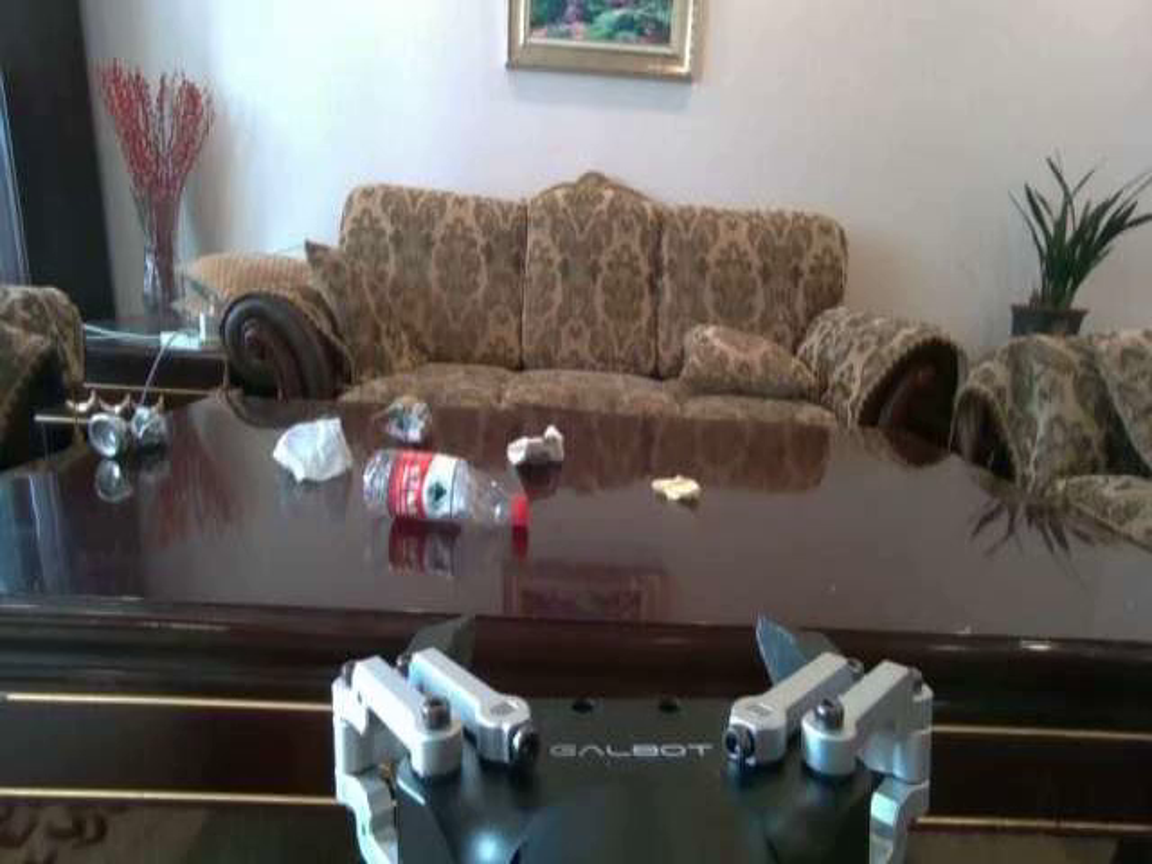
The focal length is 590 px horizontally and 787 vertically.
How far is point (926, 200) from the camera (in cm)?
254.1
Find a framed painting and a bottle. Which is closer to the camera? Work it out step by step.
Framed painting: pixel (609, 36), depth ≈ 246.0 cm
Bottle: pixel (409, 485), depth ≈ 76.0 cm
Compare the depths: 76.0 < 246.0
Closer: bottle
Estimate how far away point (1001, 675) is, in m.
0.631
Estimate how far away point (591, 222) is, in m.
2.315
